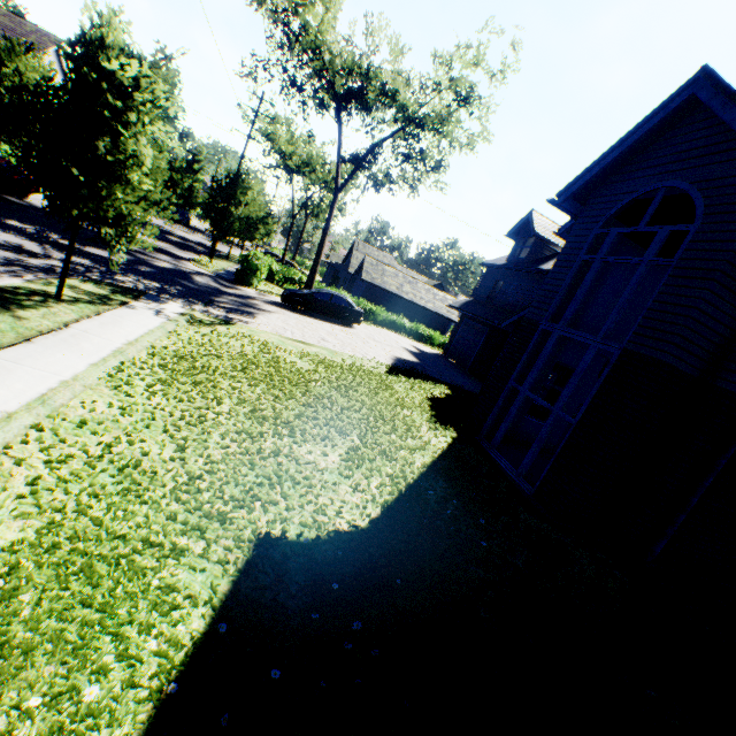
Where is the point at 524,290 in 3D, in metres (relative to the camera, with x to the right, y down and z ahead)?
(8.89, -4.40, 20.84)

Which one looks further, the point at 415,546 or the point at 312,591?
the point at 415,546

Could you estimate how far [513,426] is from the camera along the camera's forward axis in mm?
11766

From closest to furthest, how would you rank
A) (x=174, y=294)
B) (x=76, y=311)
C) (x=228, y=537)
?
1. (x=228, y=537)
2. (x=76, y=311)
3. (x=174, y=294)

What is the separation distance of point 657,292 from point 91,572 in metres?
9.40

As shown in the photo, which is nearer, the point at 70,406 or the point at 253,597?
the point at 253,597

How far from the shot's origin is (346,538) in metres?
5.12

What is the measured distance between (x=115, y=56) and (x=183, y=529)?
9.71 metres

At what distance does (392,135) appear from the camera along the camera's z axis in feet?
86.3

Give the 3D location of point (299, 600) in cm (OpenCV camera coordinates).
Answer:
(-77, 263, 416)

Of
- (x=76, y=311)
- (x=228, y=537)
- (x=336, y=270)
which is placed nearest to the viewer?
(x=228, y=537)

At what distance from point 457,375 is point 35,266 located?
692 inches

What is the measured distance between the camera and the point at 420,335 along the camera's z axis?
35.5 metres

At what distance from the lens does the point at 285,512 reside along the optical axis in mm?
5430

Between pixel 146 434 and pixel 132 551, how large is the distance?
2.51 metres

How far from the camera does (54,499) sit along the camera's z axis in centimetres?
419

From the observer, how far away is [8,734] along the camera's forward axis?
242cm

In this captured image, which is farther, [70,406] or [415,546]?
[70,406]

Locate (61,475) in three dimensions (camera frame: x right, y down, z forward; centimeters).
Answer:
(-374, 131, 449)

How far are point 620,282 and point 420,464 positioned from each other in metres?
8.28

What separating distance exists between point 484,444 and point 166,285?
13662 mm

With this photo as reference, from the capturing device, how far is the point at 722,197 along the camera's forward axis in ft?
21.1

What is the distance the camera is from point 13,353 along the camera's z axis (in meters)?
6.31
